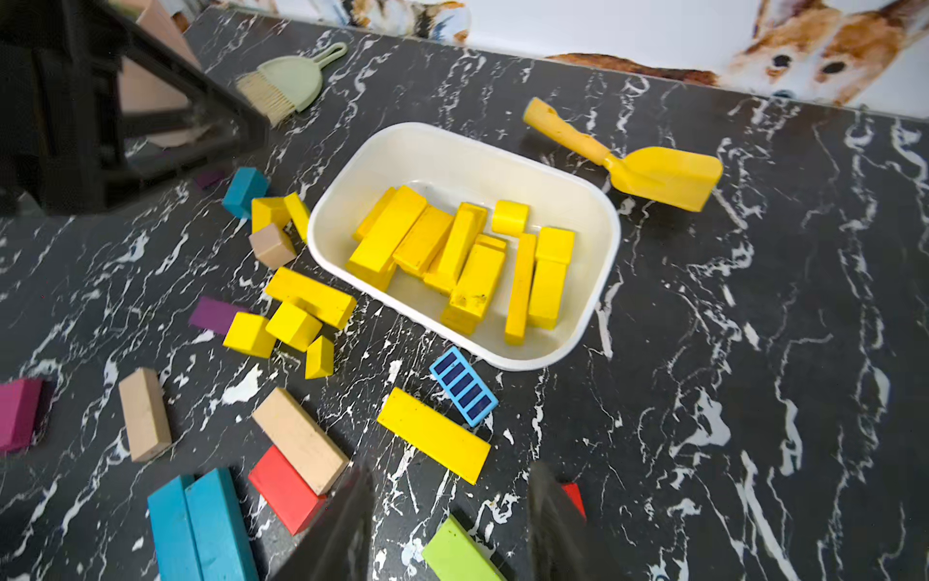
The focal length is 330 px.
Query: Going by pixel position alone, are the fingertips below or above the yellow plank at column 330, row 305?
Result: In the image, the fingertips are below the yellow plank at column 330, row 305.
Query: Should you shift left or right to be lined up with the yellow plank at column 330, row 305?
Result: Left, judging by the image.
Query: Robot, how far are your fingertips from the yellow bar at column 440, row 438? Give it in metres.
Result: About 0.170 metres straight-line.
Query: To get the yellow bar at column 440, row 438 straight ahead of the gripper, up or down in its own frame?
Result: Move down.
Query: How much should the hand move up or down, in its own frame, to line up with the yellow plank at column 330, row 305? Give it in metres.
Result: It's 0.060 metres down in the gripper's frame.
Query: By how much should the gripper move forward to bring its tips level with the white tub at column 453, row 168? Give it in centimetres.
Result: Still 29.0 centimetres.
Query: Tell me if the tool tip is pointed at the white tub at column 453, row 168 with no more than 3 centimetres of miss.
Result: No.
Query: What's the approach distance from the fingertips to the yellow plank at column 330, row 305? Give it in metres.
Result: 0.210 metres ahead.
